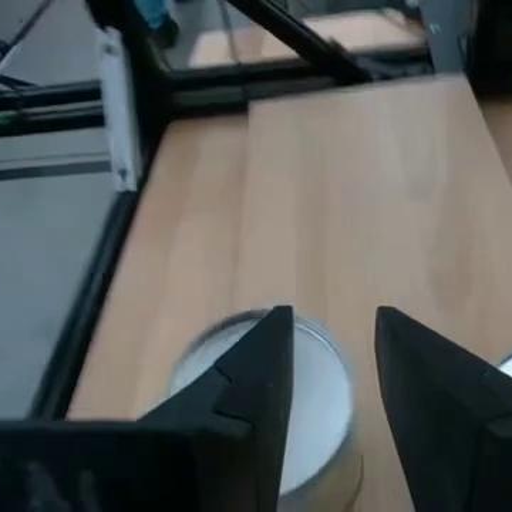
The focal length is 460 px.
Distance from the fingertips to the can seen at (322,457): 5.7 cm.
